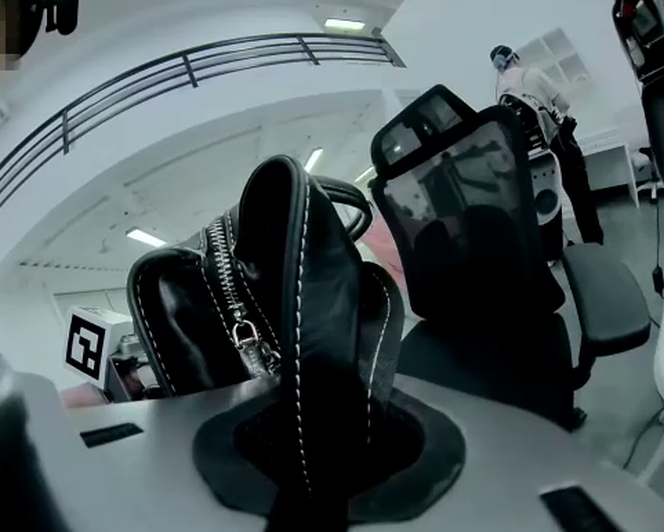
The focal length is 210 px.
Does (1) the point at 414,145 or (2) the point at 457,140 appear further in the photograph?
(1) the point at 414,145

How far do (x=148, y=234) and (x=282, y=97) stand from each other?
9.905 ft

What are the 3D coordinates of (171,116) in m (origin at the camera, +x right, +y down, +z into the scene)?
(-1.405, -1.299, 1.322)

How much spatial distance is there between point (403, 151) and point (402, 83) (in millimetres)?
2849

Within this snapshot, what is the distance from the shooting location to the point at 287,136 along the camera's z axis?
262.2 cm

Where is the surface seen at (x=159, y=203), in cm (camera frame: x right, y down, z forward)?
(-242.3, -86.5, 238.0)

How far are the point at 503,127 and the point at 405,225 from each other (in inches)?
15.86

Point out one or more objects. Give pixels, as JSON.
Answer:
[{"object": "railed balcony", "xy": [167, 75]}]

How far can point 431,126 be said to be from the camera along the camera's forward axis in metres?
0.493

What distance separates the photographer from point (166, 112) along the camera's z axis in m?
1.294

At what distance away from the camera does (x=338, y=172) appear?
14.945 ft

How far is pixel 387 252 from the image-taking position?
1.527m

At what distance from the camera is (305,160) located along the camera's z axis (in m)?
3.376

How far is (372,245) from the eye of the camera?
1.599 m

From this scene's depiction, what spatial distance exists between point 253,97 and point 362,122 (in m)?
2.196

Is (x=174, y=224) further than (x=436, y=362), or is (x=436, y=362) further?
(x=174, y=224)

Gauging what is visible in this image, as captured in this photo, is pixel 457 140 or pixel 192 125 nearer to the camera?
pixel 457 140

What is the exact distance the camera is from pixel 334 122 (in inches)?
110.12
